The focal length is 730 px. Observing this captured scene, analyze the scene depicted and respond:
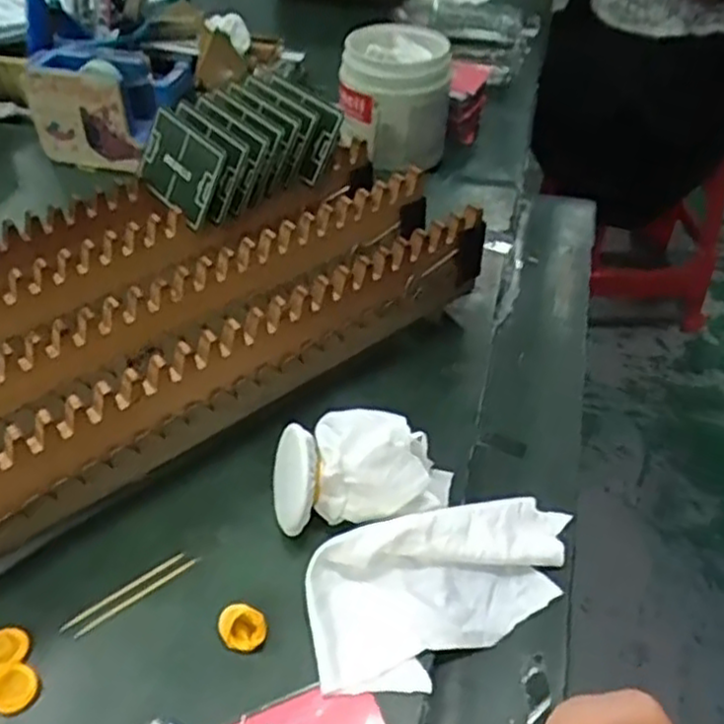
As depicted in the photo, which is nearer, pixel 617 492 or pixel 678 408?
pixel 617 492

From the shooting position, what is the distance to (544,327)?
1.713 feet

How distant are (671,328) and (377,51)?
1.162 meters

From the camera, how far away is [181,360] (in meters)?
0.360

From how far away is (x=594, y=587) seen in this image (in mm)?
1142

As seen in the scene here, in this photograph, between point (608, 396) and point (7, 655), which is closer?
point (7, 655)

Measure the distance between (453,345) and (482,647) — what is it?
7.90 inches

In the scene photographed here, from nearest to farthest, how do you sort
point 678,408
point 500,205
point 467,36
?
1. point 500,205
2. point 467,36
3. point 678,408

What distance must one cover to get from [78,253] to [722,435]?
1263mm

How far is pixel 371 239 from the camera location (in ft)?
1.562

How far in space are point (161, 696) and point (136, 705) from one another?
0.41 inches

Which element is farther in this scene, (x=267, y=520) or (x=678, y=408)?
(x=678, y=408)

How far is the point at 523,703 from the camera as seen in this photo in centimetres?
32.7

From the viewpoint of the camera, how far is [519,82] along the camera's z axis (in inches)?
29.96

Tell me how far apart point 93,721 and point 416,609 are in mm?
148

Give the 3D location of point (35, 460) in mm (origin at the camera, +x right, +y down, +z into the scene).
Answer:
(-147, 44, 330)

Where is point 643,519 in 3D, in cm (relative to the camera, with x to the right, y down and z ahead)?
(47.7, 26.7, 124.5)

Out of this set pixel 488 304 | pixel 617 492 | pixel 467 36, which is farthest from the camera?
pixel 617 492

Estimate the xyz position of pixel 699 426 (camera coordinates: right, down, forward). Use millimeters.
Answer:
(629, 120, 1369)

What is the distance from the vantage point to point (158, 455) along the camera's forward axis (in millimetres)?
376

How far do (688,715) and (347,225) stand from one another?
93.8cm

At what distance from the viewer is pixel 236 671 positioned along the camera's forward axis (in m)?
0.326

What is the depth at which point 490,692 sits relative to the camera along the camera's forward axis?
12.93 inches
